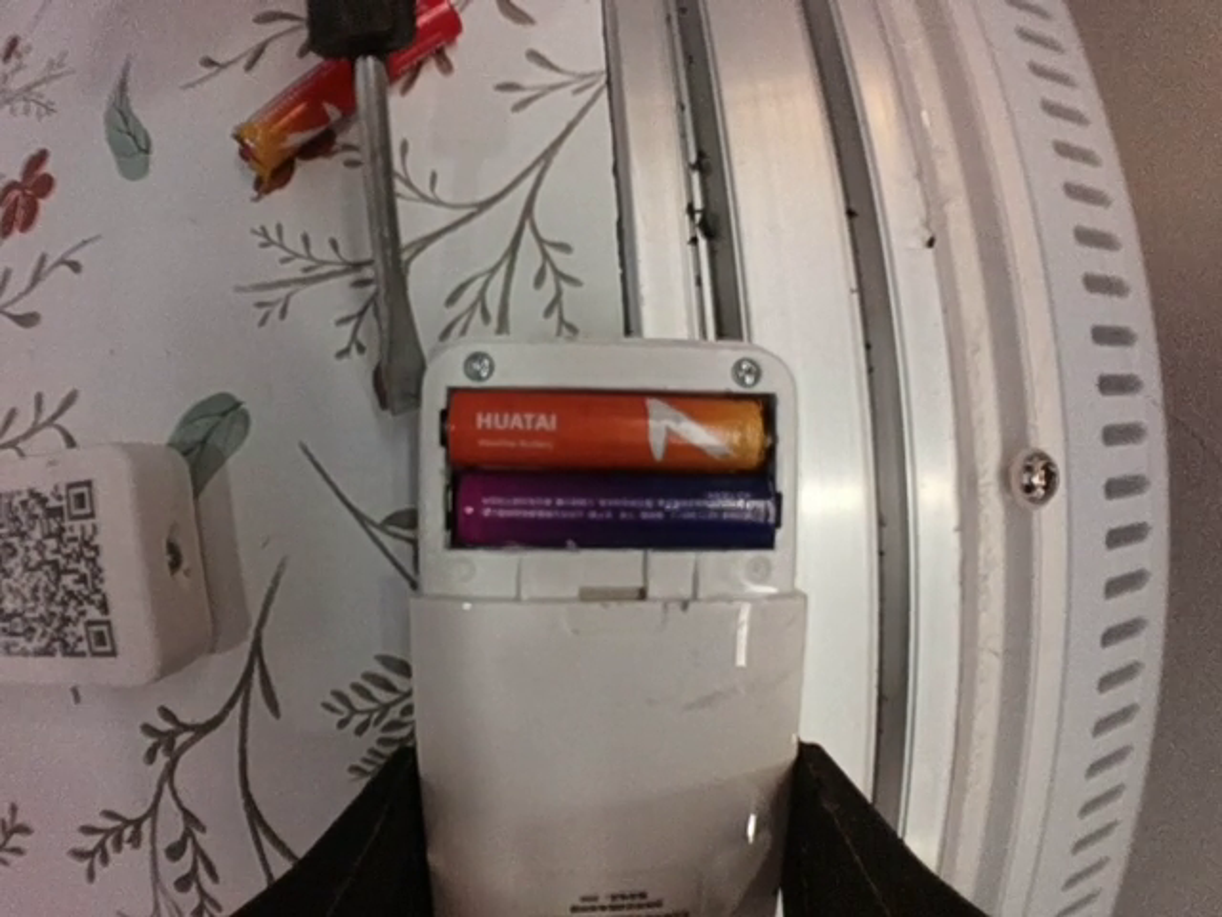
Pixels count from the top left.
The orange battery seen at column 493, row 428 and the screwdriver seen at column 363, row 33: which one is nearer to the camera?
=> The screwdriver
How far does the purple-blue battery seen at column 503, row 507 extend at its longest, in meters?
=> 0.04 m
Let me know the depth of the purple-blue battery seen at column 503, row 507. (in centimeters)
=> 8 cm
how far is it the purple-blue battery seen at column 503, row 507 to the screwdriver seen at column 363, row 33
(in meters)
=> 0.06 m
